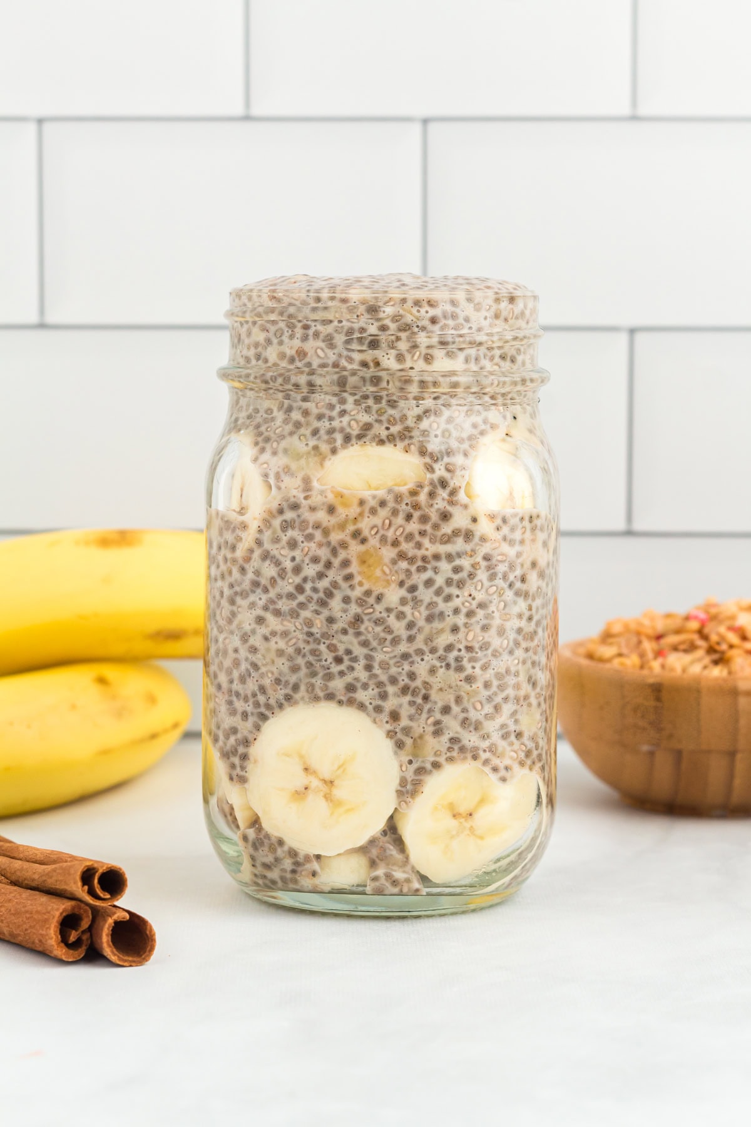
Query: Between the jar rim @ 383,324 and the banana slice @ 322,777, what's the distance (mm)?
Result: approximately 99 mm
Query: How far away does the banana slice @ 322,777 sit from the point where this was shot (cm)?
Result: approximately 40.5 cm
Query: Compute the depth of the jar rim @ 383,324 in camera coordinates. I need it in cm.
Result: approximately 39.9 cm
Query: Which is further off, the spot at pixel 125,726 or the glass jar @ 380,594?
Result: the spot at pixel 125,726
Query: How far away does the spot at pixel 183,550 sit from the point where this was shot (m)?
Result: approximately 0.538 m
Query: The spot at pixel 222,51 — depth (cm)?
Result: approximately 57.1 cm
